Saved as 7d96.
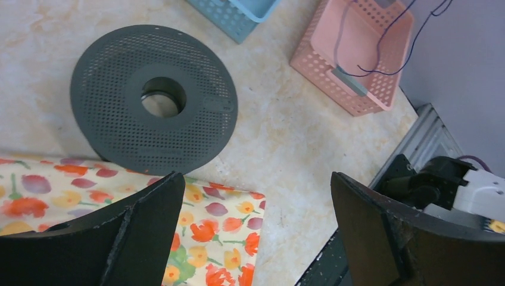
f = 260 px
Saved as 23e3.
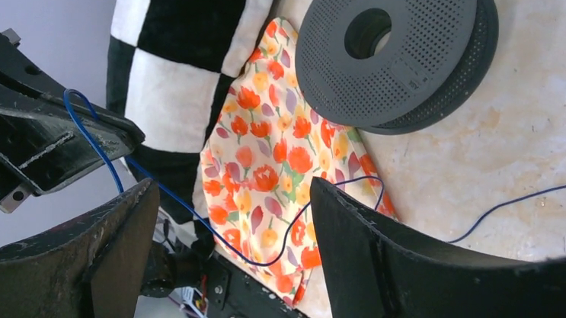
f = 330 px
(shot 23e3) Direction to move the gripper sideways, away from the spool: left.
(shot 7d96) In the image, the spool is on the left.
